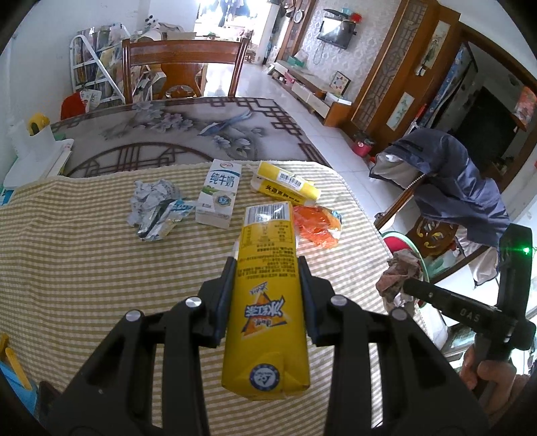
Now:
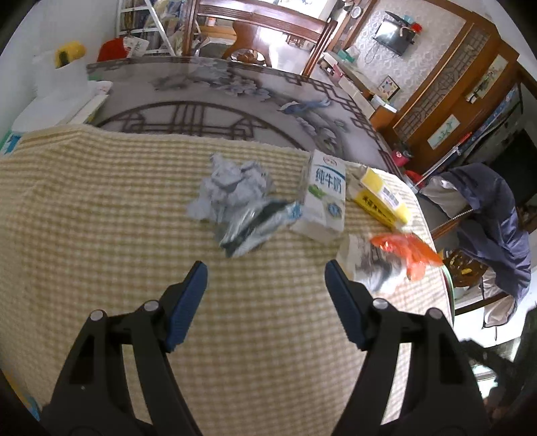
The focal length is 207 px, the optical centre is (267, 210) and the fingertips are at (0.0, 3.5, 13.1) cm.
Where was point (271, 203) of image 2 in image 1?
[163, 202]
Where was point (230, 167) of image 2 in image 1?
[145, 186]
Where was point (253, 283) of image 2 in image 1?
[171, 262]
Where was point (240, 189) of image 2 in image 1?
[150, 199]
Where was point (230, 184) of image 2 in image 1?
[144, 197]
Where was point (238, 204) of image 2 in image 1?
[149, 209]
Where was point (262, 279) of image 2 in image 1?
[177, 259]
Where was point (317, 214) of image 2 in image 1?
[207, 206]
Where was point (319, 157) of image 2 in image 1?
[216, 164]
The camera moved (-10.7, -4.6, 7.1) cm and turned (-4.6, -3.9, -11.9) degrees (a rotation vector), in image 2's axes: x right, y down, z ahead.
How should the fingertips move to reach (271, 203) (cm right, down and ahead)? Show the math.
Match in image 1: (163, 202)
Lens distortion: too large to triangulate
Estimated depth ≈ 17.2 cm
Right of the camera = (x − centre x) × depth / focal length = (271 − 267) × 17.2 / 207 = 0.3 cm
Down from the camera = (y − centre y) × depth / focal length = (203 − 210) × 17.2 / 207 = -0.6 cm
From the fingertips = (right, down, depth) − fingertips = (0.3, -0.6, 17.2) − (0.0, 3.5, 13.1) = (0.3, -4.1, 4.1) cm
Would closing now pinch that exact spot? no
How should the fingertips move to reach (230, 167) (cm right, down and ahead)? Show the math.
Match in image 1: (145, 186)
Lens distortion: too large to triangulate
Estimated depth ≈ 18.7 cm
Right of the camera = (x − centre x) × depth / focal length = (230 − 267) × 18.7 / 207 = -3.3 cm
Down from the camera = (y − centre y) × depth / focal length = (167 − 210) × 18.7 / 207 = -3.9 cm
From the fingertips = (right, down, depth) − fingertips = (-3.3, -3.9, 18.7) − (0.0, 3.5, 13.1) = (-3.3, -7.4, 5.6) cm
Would closing now pinch that exact spot? no
